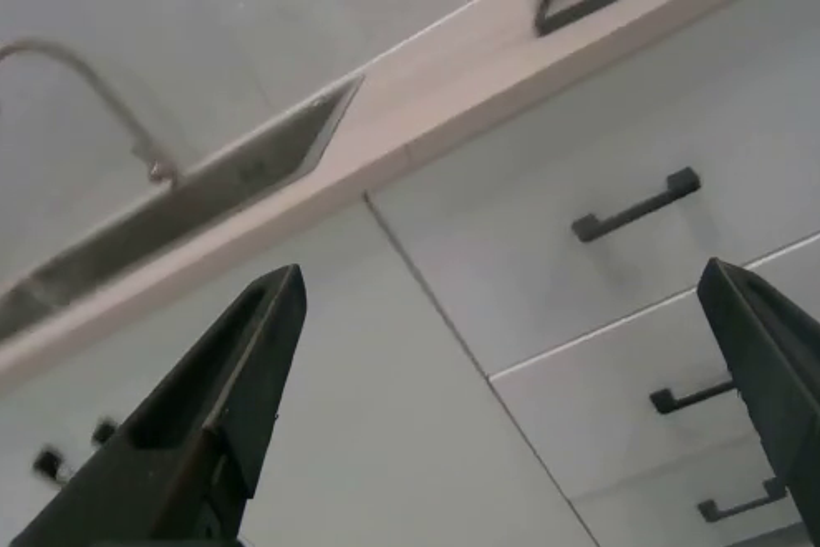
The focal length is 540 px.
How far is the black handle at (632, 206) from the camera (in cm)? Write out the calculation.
True size ≈ 10.9 cm
Edges: (574, 235), (698, 175)
Apparent size = √((698 − 574)² + (235 − 175)²) = 138 px
Distance = focal length × true size ÷ apparent size = 540 × 10.9 ÷ 138 = 42.7 cm
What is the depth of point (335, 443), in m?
0.57
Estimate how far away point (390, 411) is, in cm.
55.6
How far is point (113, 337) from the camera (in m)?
0.48
